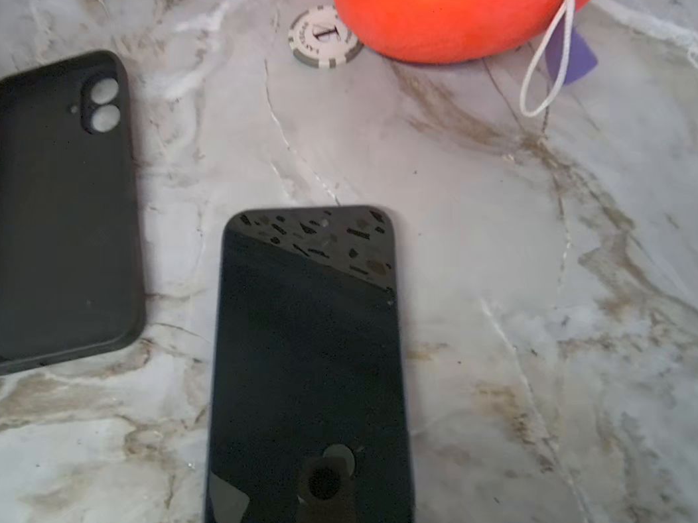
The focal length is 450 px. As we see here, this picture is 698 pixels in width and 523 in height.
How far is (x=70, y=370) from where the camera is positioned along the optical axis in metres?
0.163

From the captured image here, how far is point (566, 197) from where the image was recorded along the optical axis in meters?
0.210

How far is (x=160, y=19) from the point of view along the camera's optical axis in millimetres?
250

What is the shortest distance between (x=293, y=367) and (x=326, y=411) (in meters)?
0.019

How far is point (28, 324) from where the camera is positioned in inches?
6.66

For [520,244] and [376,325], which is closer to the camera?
[376,325]

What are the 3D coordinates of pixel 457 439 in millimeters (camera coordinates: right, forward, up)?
(38, 164, -61)

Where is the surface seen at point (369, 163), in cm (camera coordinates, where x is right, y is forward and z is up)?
(0.8, 21.4, 4.1)

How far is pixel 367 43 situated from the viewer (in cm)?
22.3

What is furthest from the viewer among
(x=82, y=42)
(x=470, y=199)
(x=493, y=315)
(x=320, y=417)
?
(x=82, y=42)

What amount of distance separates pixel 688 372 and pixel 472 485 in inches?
3.50

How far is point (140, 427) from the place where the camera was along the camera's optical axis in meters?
0.156

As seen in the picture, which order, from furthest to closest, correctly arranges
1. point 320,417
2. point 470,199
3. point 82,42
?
1. point 82,42
2. point 470,199
3. point 320,417

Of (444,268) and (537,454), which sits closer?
(537,454)

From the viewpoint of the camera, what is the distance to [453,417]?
167 mm

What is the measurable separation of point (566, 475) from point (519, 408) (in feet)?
0.080

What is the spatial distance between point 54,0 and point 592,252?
312mm

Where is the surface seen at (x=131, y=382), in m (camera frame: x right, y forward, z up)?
(-0.087, 0.163, -0.045)

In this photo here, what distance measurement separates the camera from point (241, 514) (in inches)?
5.55

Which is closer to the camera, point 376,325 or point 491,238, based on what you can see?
point 376,325

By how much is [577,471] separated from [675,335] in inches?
2.52

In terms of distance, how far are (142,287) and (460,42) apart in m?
0.165

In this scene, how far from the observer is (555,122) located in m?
0.228
